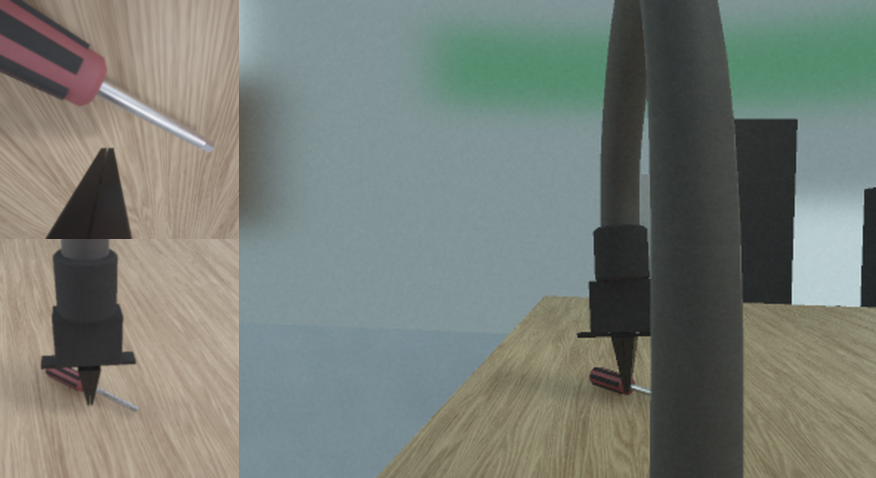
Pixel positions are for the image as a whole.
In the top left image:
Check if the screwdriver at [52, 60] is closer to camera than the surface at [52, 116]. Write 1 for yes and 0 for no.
1
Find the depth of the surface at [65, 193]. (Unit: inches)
~5.7 inches.
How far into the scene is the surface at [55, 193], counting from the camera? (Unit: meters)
~0.143 meters.
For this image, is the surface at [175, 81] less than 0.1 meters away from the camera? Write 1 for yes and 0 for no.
1
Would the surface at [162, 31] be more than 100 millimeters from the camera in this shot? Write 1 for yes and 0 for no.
0
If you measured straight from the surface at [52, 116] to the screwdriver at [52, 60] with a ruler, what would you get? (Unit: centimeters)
~4.8 centimeters.
